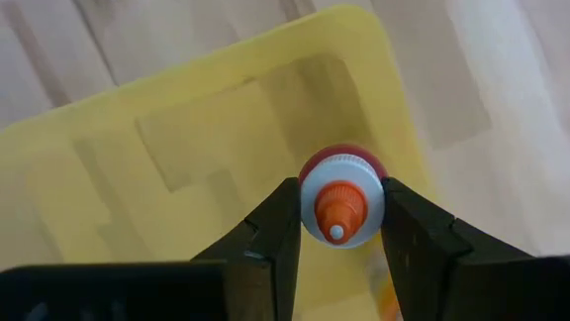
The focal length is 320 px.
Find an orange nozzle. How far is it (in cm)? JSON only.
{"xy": [341, 201], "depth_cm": 8.8}
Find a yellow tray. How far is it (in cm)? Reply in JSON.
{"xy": [142, 167], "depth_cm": 21.6}
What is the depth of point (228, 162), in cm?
21.7
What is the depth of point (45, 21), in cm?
20.6
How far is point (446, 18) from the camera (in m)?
0.211
